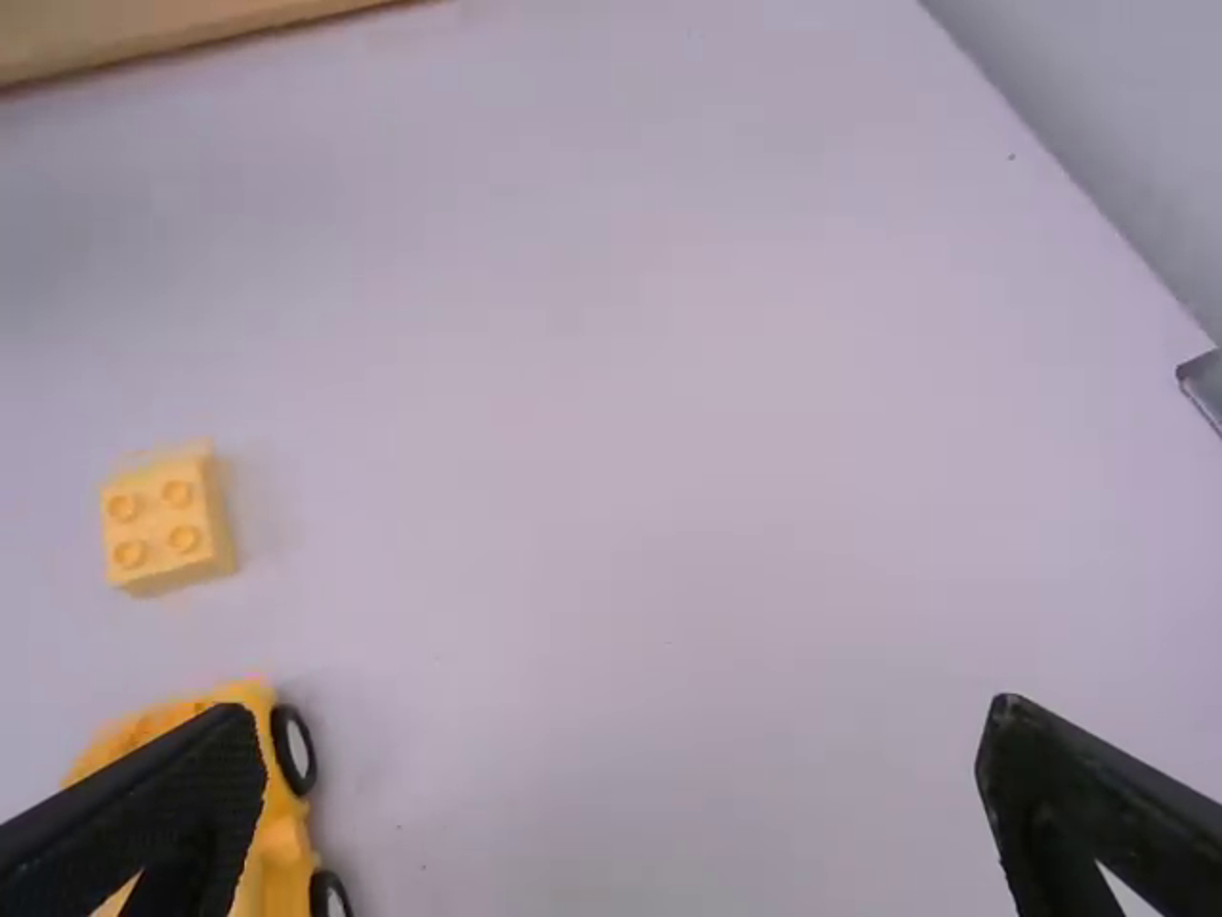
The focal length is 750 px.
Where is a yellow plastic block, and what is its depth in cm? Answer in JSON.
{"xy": [163, 511], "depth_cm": 24.0}
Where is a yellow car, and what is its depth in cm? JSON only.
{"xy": [281, 883], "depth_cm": 19.1}
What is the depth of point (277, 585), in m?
0.253
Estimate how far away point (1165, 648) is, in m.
0.266
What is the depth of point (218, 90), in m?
0.339
